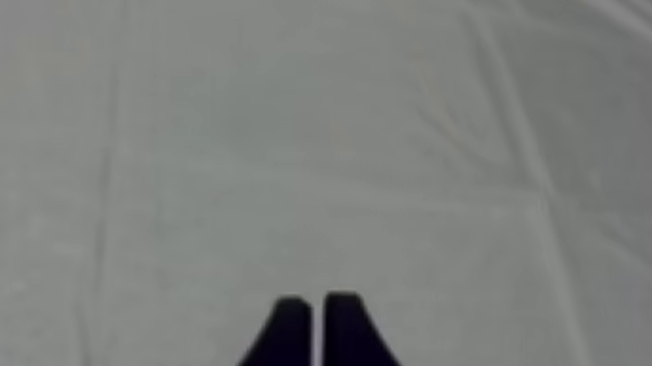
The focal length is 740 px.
Question: From the camera, how far is the point at (55,198)? Report lengths in centimetres. No need to be exact.
Answer: 31 centimeters.

Question: From the camera, how far is the point at (427,124)? Report lengths in centimetres. No need to be exact.
Answer: 40 centimeters.

Question: From the camera, how far is the point at (455,355)? Report lengths in centimetres. No need to be exact.
Answer: 31 centimeters.

Question: From the camera, how far is the point at (65,338)? Report lengths in centimetres. No need to be exact.
Answer: 27 centimeters.

